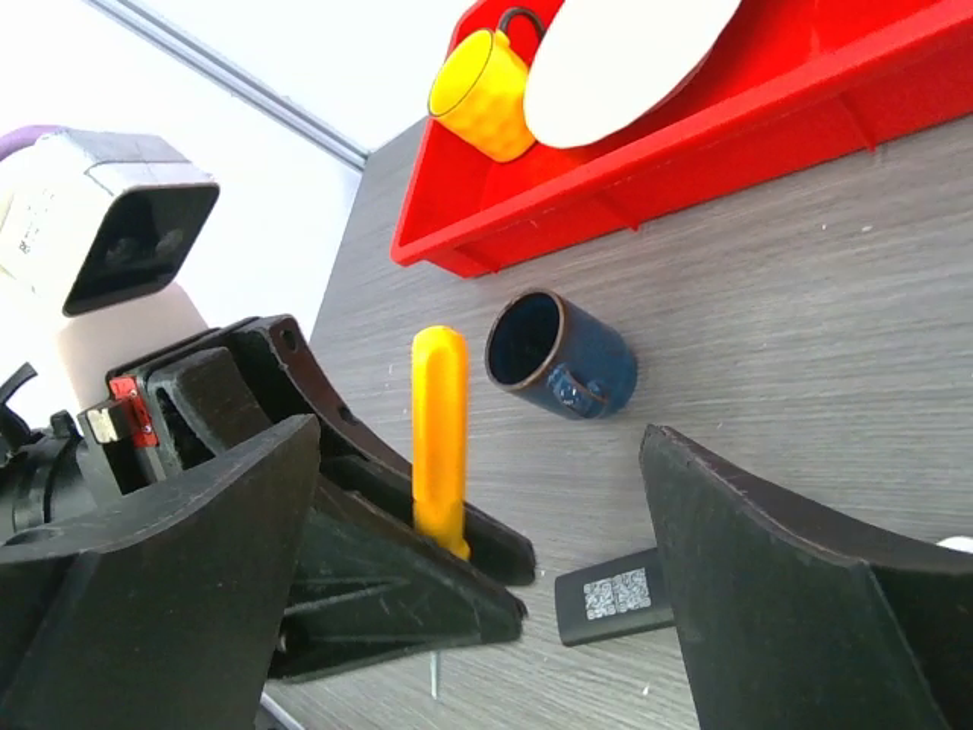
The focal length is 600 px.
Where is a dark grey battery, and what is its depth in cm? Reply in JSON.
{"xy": [613, 599], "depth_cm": 31.4}
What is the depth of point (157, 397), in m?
0.147
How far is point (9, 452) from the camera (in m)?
0.193
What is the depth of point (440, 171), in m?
0.553
